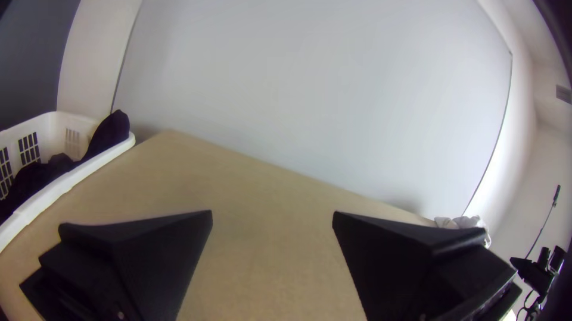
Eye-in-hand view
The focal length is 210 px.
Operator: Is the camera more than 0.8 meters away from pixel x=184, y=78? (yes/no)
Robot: No
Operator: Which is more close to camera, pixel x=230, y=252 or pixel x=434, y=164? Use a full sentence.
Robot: Of pixel x=230, y=252 and pixel x=434, y=164, nearest the camera position is pixel x=230, y=252.
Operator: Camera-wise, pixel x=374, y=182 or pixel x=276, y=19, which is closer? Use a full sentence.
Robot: Out of pixel x=374, y=182 and pixel x=276, y=19, closest to the camera is pixel x=276, y=19.
